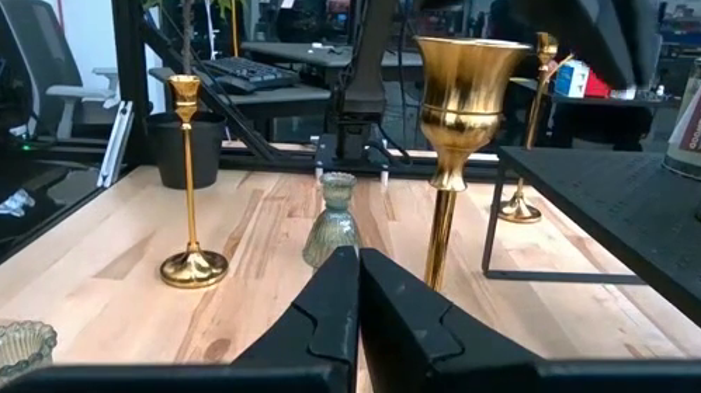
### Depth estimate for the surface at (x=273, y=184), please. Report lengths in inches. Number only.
28.1

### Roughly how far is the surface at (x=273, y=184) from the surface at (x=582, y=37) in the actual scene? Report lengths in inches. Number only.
21.2

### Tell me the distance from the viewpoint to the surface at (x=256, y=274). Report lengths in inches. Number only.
18.3

